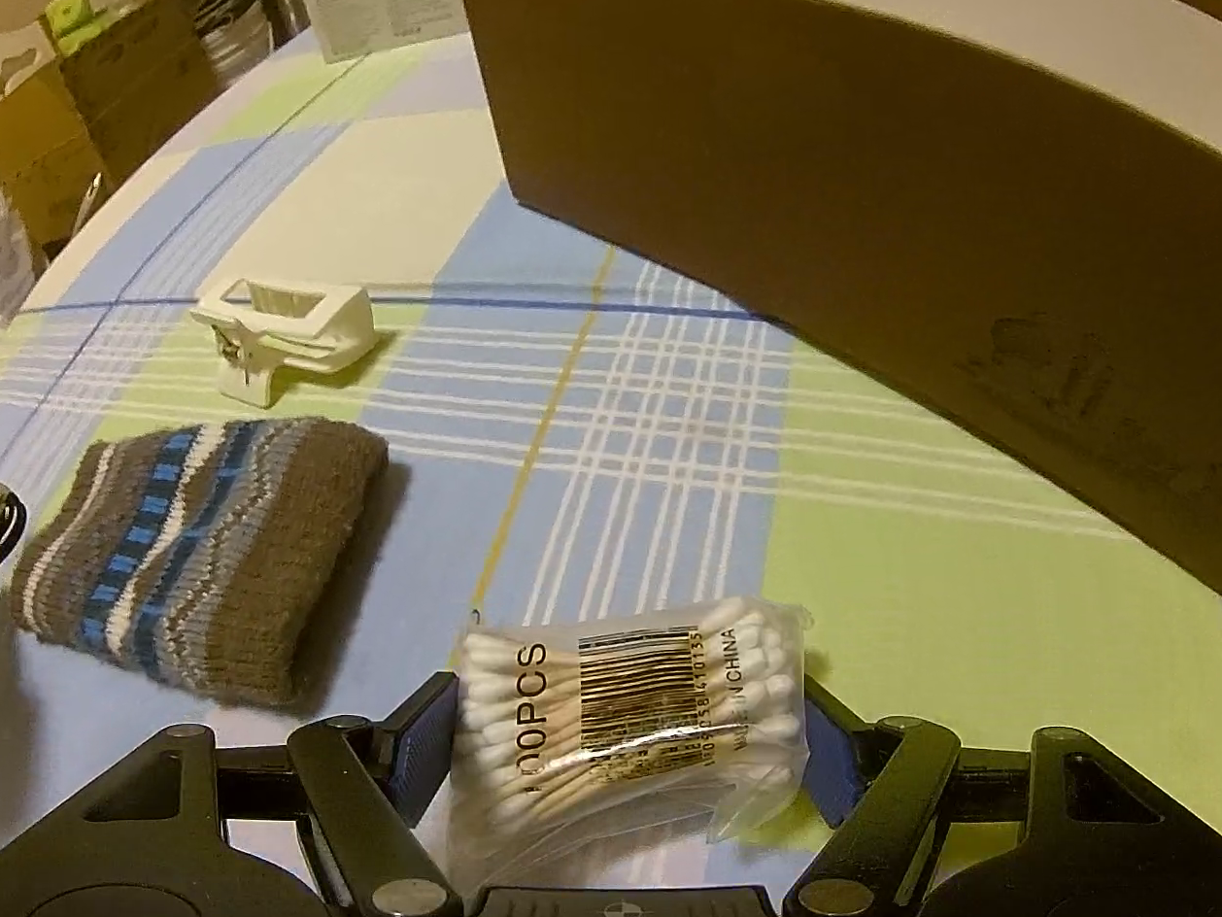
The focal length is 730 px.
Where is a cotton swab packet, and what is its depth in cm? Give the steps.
Pixel: (621, 725)
Edges: (453, 760), (803, 720)
Size in pixels = √((803 − 453)² + (760 − 720)²) = 352 px
Real size ≈ 6.1 cm
Distance from the camera = focal length × real size ÷ size in pixels = 730 × 6.1 ÷ 352 = 12.7 cm
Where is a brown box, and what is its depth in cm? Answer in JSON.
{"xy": [1020, 172], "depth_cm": 13.6}
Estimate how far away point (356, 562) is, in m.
0.21
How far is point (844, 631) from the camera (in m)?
0.18
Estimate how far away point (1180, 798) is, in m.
0.14
